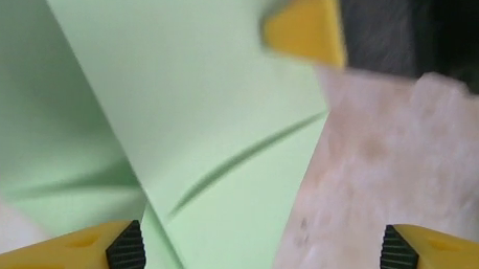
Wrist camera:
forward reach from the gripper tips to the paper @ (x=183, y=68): 8.2 cm
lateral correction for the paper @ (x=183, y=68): left
